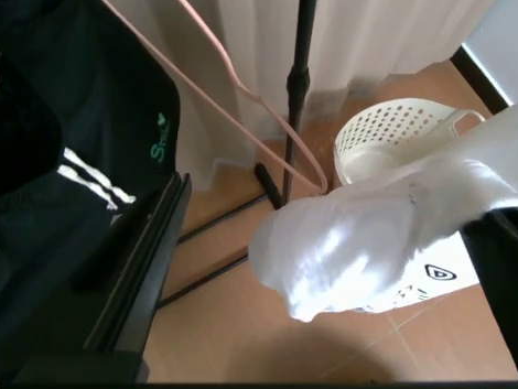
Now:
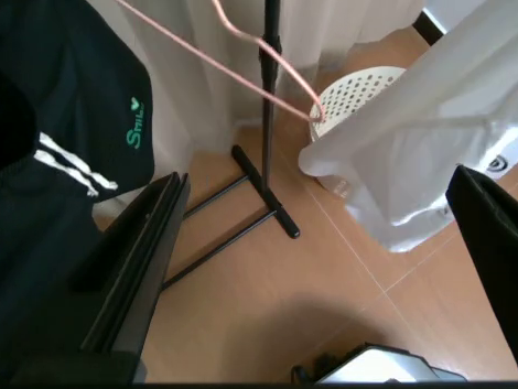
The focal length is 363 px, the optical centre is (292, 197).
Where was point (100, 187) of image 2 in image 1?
[120, 201]
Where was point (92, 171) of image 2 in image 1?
[112, 185]
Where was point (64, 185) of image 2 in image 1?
[84, 199]
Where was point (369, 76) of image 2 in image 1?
[399, 107]
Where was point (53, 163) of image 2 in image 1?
[75, 178]
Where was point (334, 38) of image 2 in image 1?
[366, 66]
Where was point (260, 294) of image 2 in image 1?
[268, 316]
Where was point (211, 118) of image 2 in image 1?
[236, 135]
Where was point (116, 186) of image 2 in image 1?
[134, 201]
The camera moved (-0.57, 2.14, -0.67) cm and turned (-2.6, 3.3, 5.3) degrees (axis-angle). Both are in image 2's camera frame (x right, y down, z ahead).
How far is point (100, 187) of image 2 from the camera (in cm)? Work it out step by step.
Same point in image 1: (120, 201)
Lens distortion: small
Without the rotation = (120, 201) rotated by (2.6, -3.3, -5.3) degrees = (94, 202)
Shift in y = 202 - 187 = 15 px
Pixels from centre = 202 - 197 = 5 px
Depth = (focal length * move down - pixels from centre * move ahead) / shift = (363 * 2.14 - 5 * (-0.67)) / 15 = (776.82 - (-3.35)) / 15 = 780.17 / 15 = 52.0 cm
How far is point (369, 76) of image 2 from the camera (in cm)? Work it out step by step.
Same point in image 1: (399, 107)
Lens distortion: small
Without the rotation = (399, 107) rotated by (2.6, -3.3, -5.3) degrees = (368, 82)
Shift in y = 82 - 76 = 6 px, too small to triangulate
Depth: about 117.7 cm
